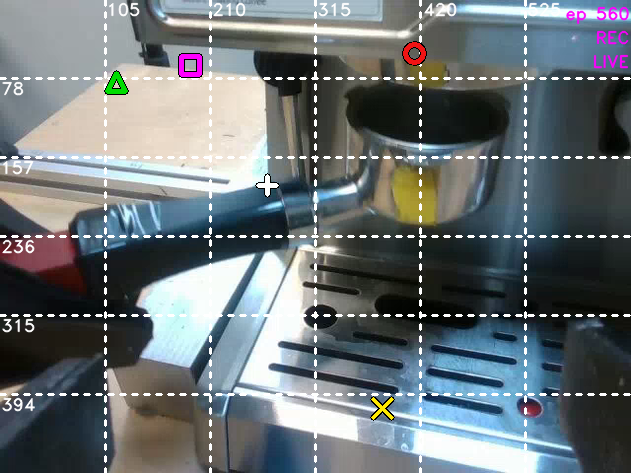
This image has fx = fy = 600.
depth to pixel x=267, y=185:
231 millimetres
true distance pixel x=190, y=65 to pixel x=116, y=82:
362 millimetres
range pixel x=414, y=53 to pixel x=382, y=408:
172 millimetres
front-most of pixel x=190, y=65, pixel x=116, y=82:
Pixel x=116, y=82
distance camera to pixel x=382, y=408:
285 millimetres
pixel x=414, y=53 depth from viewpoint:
177 millimetres
